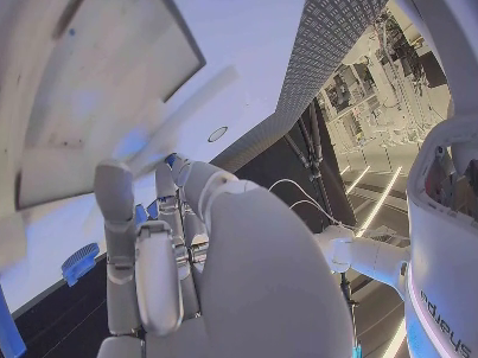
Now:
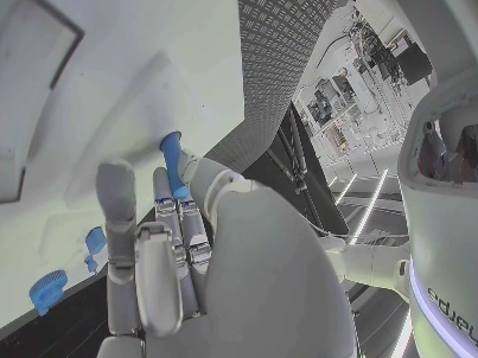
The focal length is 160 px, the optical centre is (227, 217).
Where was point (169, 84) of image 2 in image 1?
[229, 89]
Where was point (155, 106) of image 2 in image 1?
[215, 106]
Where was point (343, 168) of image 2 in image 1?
[356, 159]
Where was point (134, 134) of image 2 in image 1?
[193, 128]
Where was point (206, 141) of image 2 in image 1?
[240, 130]
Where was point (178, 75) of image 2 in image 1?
[238, 82]
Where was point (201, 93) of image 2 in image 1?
[249, 95]
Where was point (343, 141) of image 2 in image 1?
[359, 131]
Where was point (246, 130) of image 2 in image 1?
[272, 120]
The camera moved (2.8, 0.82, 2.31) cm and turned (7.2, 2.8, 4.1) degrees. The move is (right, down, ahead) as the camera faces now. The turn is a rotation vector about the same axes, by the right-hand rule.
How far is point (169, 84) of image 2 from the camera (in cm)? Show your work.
In image 1: (229, 89)
Lens distortion: too large to triangulate
Estimated depth ≈ 8.2 cm
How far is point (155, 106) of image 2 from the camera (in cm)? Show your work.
In image 1: (215, 106)
Lens distortion: too large to triangulate
Estimated depth ≈ 8.8 cm
